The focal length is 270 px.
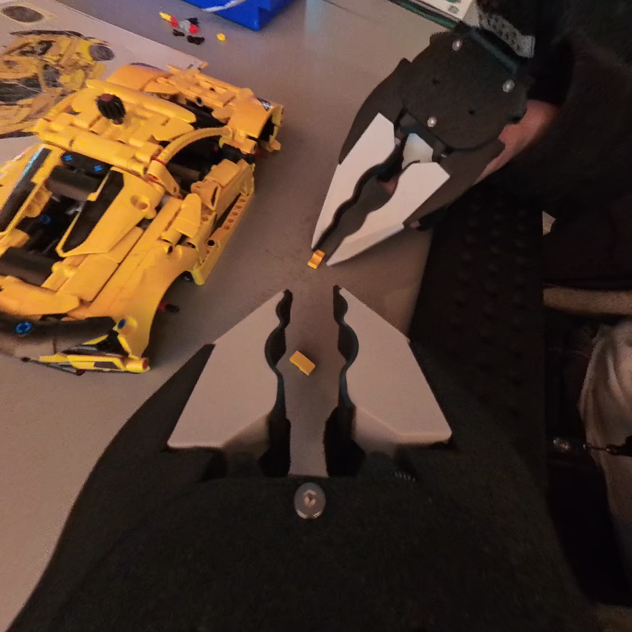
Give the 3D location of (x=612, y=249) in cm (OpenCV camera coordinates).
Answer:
(27.3, -6.2, 24.4)

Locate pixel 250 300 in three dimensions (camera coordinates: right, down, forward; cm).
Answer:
(-4.8, -1.1, 19.6)

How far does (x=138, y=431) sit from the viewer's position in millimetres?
65

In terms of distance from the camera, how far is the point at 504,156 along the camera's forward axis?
21.0 centimetres

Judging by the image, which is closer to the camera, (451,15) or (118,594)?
(118,594)

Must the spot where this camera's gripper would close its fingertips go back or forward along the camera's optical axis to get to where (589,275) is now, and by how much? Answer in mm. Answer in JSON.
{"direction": "forward", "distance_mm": 110}

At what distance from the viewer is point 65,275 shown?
130 mm

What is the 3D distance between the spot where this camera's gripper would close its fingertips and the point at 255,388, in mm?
85

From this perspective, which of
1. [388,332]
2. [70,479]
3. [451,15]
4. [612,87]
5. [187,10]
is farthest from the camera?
[451,15]

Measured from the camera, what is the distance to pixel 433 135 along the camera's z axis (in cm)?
17.2

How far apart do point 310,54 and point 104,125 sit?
33.4 centimetres

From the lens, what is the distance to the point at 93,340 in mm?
121

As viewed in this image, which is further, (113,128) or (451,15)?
(451,15)

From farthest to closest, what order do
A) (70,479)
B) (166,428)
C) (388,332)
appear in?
(70,479) → (388,332) → (166,428)

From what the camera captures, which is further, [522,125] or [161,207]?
[522,125]

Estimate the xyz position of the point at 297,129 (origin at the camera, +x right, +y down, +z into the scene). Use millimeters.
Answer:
(-20, -201, 285)

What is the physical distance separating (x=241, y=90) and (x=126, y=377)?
0.251 metres

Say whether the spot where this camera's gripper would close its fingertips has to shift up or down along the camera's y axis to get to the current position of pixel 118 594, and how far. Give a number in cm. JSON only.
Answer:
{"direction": "down", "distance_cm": 5.6}

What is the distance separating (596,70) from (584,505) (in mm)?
323

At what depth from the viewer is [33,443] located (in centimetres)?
14.1

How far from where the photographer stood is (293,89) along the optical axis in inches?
12.31

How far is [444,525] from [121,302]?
0.503 feet

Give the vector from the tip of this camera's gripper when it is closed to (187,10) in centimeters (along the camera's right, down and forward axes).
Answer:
(-16.6, -38.1, 19.0)

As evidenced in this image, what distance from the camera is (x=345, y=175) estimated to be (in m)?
0.194

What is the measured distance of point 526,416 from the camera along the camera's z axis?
0.170 metres

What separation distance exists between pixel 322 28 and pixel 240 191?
0.367m

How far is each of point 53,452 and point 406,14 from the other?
74.0cm
